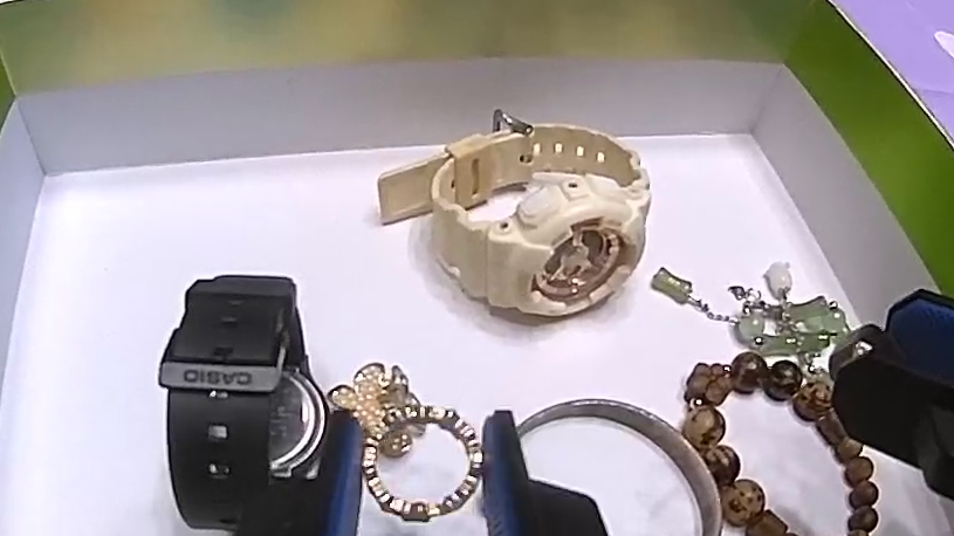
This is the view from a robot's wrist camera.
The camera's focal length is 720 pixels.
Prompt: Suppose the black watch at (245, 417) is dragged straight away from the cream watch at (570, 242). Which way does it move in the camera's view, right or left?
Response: Left.

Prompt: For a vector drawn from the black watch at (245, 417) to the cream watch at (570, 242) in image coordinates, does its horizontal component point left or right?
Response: Right.

